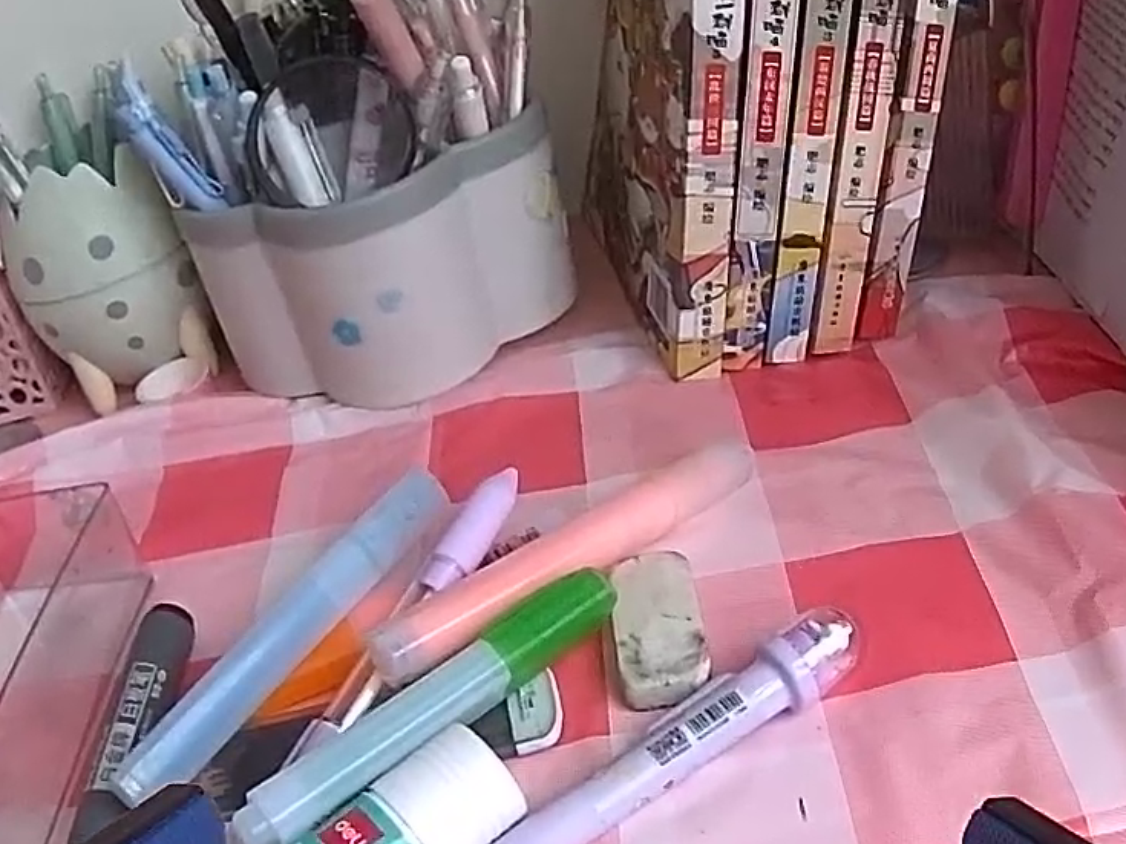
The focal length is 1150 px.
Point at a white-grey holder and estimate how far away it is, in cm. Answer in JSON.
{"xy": [386, 299], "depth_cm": 39.2}
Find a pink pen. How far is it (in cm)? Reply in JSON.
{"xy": [420, 639], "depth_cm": 29.5}
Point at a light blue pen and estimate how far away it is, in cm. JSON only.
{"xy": [403, 513], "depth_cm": 34.1}
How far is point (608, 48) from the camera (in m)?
0.467
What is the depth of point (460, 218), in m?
0.396
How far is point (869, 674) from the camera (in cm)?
29.7
